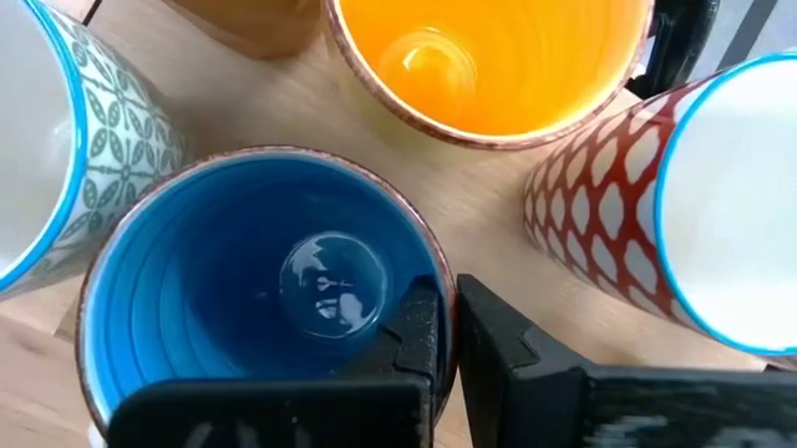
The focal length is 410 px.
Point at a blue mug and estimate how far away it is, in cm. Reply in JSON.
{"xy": [264, 256], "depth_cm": 14.7}
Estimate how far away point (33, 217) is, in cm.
15.4
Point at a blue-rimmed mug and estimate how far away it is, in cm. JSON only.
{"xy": [92, 141], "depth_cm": 8.3}
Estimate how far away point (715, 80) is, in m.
0.107
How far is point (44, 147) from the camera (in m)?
0.161
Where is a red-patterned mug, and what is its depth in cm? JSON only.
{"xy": [660, 205], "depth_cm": 10.6}
